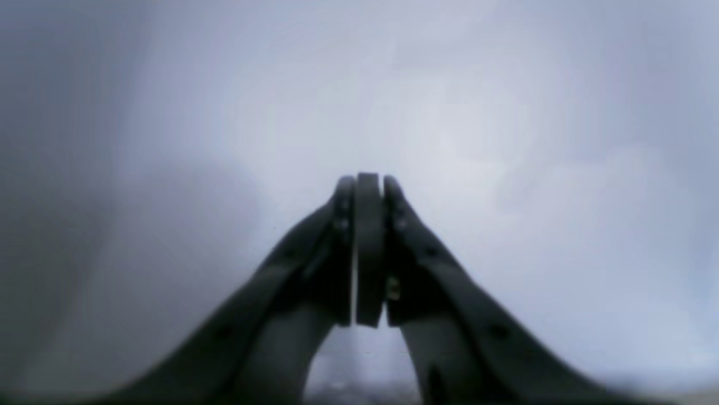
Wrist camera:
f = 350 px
Estimate the real-world distance between the surface at (x=245, y=30) and the surface at (x=213, y=90). A rough figure will do. Answer in a sentence.

The 3D distance between the surface at (x=245, y=30) and the surface at (x=213, y=90) comes to 0.04 m.

Straight-line distance, the surface at (x=148, y=291) to the surface at (x=57, y=186)? A rough figure will do. Answer in a sentence.

The direct distance between the surface at (x=148, y=291) and the surface at (x=57, y=186) works out to 0.07 m.

How far is the surface at (x=123, y=343) from the surface at (x=344, y=73)? A rough figure will do. Answer in a sentence.

The straight-line distance between the surface at (x=123, y=343) and the surface at (x=344, y=73) is 0.17 m.

